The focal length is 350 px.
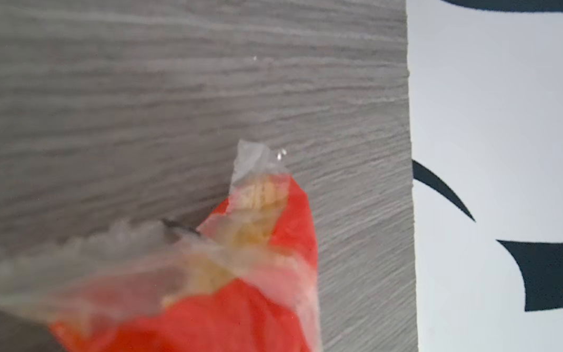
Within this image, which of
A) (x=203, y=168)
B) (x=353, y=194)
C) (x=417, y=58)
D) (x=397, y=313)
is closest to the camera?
(x=203, y=168)

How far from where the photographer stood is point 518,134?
22.9 cm

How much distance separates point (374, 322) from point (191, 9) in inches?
6.02

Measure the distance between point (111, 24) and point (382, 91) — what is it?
12.8 centimetres

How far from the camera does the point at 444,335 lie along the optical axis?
0.890ft

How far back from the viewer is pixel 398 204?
0.192 meters

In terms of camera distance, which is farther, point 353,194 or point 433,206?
point 433,206

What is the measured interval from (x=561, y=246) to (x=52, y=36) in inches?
10.34

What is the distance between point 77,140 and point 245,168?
0.171 ft

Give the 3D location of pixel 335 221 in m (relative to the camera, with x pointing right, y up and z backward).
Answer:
(0.022, -0.020, -0.156)

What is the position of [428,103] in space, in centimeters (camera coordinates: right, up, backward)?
(9.8, 4.4, -26.3)

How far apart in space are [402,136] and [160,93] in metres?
0.134

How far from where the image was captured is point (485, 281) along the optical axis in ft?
0.815

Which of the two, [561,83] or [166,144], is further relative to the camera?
[561,83]

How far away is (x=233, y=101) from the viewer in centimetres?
11.8

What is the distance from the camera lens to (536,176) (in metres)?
0.225

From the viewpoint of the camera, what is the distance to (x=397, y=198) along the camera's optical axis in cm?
19.1

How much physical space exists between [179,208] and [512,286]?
0.231 m

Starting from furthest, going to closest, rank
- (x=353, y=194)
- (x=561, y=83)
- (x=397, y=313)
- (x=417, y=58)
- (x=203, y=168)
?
(x=417, y=58), (x=561, y=83), (x=397, y=313), (x=353, y=194), (x=203, y=168)

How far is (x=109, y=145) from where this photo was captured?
9.0 cm

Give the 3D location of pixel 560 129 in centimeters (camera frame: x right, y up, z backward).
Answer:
(15.0, 2.2, -21.6)

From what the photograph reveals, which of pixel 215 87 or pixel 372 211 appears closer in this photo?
pixel 215 87

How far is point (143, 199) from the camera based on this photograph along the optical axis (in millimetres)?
96
